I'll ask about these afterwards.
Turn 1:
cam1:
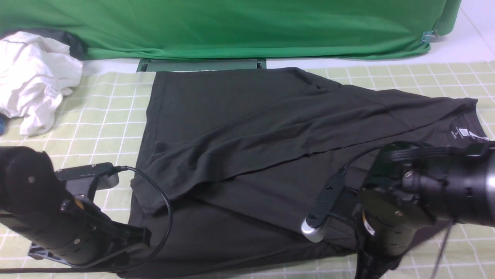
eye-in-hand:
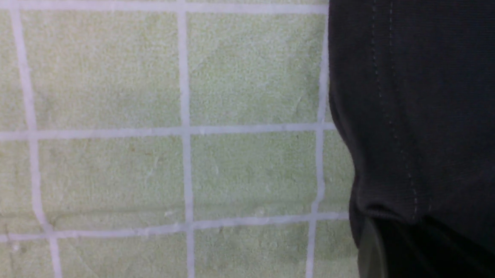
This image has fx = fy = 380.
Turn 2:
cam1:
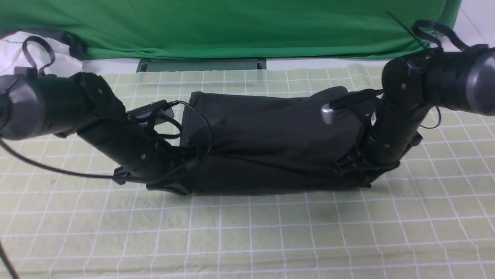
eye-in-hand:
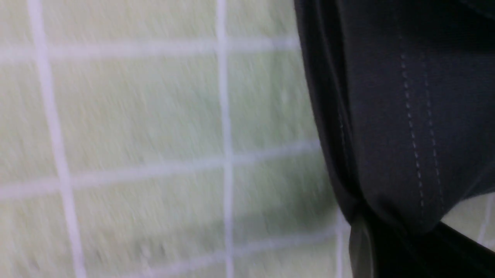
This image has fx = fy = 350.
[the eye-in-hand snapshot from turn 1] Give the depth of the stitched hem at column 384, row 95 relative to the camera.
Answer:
12.6 cm
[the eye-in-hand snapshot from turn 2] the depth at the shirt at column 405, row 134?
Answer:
10.6 cm
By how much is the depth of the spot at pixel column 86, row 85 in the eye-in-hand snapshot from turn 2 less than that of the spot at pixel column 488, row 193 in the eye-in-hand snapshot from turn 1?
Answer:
4.2 cm
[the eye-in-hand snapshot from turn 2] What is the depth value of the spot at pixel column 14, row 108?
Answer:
8.9 cm
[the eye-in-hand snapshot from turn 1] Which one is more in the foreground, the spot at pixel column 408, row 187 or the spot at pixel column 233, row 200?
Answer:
the spot at pixel column 408, row 187
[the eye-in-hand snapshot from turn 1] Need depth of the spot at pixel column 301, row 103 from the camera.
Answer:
13.4 cm
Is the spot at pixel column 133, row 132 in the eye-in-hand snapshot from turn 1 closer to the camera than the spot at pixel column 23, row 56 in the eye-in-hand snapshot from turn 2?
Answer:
no
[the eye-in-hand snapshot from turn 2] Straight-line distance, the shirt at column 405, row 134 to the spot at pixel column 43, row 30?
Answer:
10.4 cm
